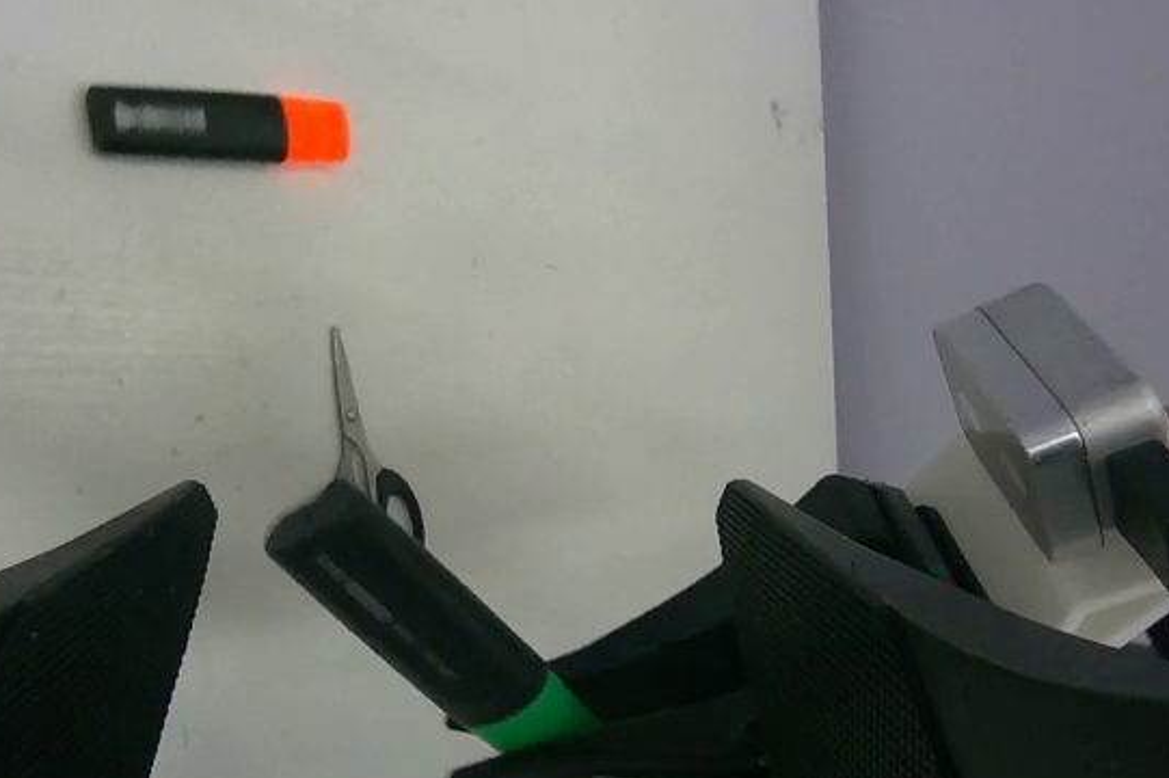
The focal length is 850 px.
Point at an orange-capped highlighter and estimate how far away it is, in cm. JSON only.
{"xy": [158, 124], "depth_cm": 30.2}
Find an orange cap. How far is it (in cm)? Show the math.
Pixel: (318, 124)
Endpoints: (314, 100), (314, 163)
Size in pixels = 163 - 100 = 63 px
Physical size ≈ 2.6 cm
Distance from the camera = focal length · physical size / size in pixels = 850 · 2.6 / 63 = 35.1 cm
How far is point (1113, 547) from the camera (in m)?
0.159
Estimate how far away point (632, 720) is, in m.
0.204
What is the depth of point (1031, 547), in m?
0.176
